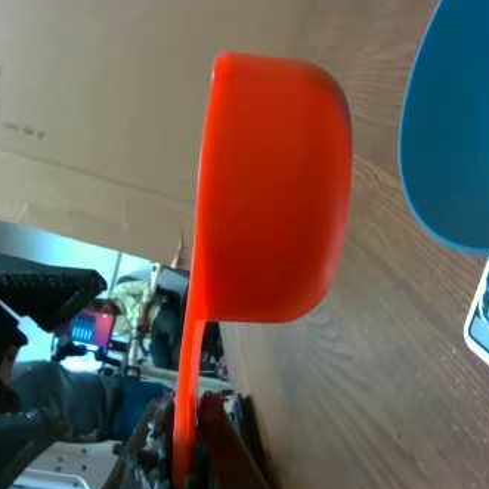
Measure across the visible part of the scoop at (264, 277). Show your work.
Real size ≈ 2.9 cm
Edges: (190, 269), (330, 284)
Size in the image = √((330 - 190)² + (284 - 269)²) = 141 px
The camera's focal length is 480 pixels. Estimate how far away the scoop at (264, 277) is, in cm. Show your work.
Depth = focal length · real size / size in the image = 480 · 2.9 / 141 = 9.9 cm
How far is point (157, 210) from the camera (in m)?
1.03
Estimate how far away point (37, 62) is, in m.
0.92
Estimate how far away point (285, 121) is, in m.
0.09
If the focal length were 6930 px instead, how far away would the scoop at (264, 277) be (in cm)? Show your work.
Depth = focal length · real size / size in the image = 6930 · 2.9 / 141 = 142.5 cm
